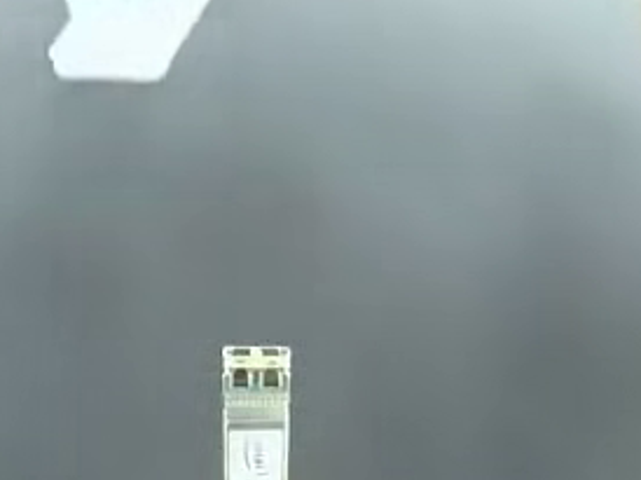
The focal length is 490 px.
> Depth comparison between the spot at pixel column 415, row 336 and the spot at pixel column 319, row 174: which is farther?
spot at pixel column 319, row 174
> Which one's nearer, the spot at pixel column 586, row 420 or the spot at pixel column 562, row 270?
spot at pixel column 586, row 420
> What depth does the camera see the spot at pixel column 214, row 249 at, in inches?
8.5
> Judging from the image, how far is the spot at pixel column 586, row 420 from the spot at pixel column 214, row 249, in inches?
7.2
